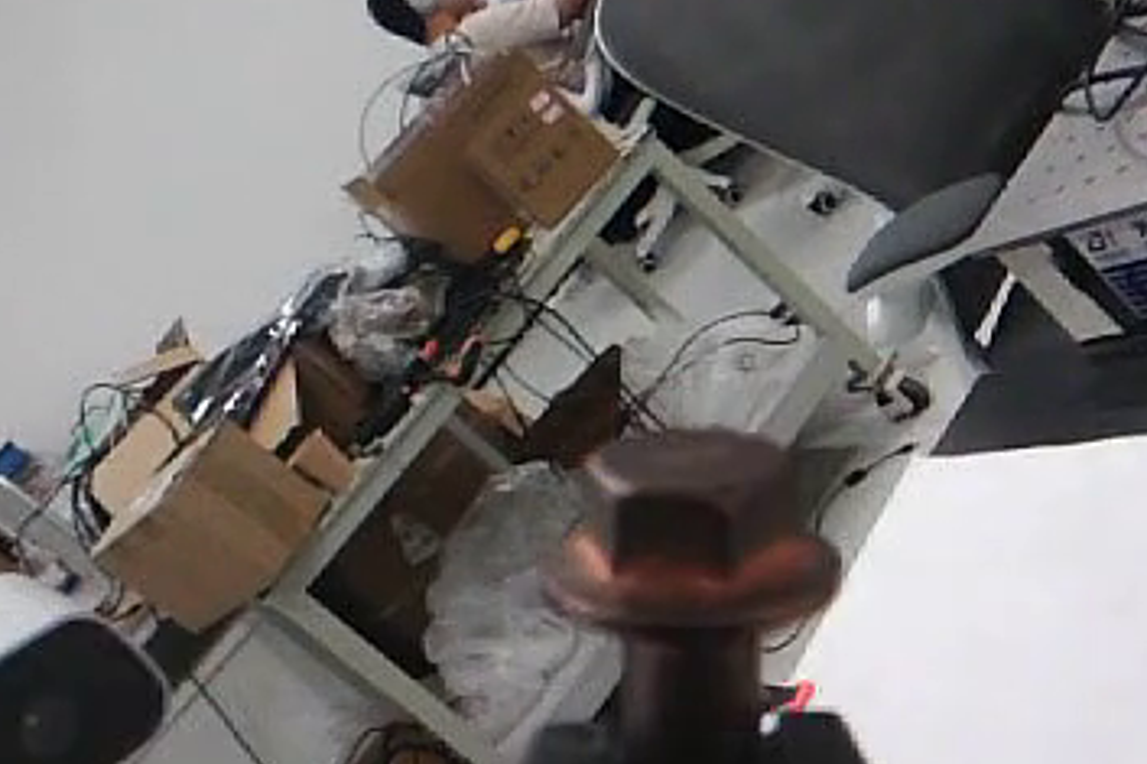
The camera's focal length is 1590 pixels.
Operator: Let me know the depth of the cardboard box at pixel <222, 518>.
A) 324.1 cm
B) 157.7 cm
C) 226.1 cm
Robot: C
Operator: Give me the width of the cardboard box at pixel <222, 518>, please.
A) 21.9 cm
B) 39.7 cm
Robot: A
